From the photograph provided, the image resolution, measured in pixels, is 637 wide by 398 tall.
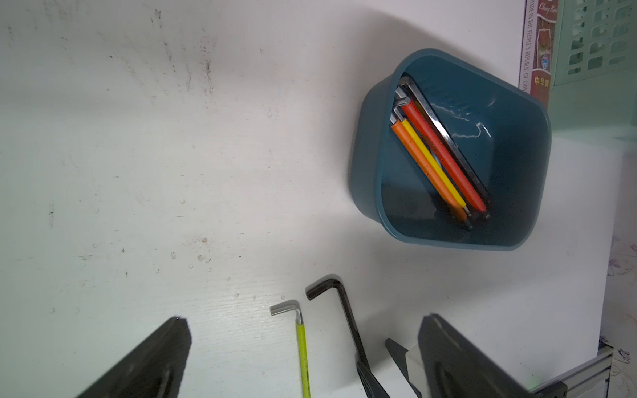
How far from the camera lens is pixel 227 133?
0.706 feet

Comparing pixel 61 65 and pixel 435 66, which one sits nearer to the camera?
pixel 61 65

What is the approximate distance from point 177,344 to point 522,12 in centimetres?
53.2

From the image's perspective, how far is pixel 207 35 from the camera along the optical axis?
199mm

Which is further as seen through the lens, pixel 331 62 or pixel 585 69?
pixel 585 69

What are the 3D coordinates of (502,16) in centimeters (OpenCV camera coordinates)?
(25.4, -23.7, 34.2)

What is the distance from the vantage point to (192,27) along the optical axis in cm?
19.3

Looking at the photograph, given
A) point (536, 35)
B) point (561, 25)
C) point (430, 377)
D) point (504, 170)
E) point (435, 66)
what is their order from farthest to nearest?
point (561, 25) → point (536, 35) → point (504, 170) → point (435, 66) → point (430, 377)

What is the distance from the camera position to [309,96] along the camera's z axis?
24.2 centimetres

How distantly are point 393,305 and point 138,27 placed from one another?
0.373m

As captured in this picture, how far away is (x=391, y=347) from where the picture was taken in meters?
0.319

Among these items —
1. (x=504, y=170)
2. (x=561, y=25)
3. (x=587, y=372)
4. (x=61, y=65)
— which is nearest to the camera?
(x=61, y=65)

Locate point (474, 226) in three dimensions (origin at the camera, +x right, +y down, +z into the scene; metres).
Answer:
(0.204, 0.032, 0.333)

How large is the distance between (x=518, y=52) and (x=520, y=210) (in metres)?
0.225

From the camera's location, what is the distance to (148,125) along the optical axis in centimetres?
19.0

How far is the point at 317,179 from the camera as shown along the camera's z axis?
257 mm

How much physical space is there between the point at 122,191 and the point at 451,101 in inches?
13.93

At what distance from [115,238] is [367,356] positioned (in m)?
0.299

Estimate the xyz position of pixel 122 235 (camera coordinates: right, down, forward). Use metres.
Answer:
(-0.160, 0.028, 0.192)

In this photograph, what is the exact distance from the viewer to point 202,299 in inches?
8.83

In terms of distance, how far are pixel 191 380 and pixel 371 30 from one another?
1.237ft

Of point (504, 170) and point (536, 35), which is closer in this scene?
point (504, 170)

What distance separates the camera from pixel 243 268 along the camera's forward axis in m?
0.237
